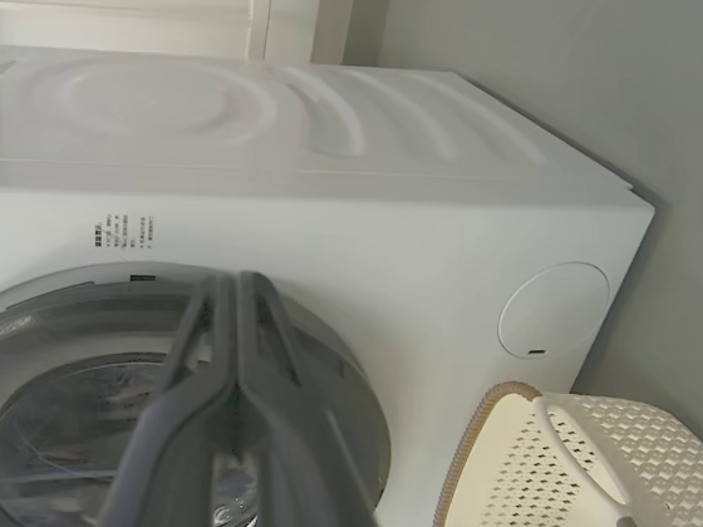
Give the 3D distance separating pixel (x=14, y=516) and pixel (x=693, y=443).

60.7 centimeters

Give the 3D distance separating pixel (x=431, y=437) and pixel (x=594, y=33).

44.9 centimeters

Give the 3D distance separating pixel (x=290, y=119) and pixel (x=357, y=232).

15.4 centimeters

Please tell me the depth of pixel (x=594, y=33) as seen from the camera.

68.1 centimeters

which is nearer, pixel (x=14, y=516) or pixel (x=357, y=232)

pixel (x=357, y=232)

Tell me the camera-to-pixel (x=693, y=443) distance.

54.3 centimeters

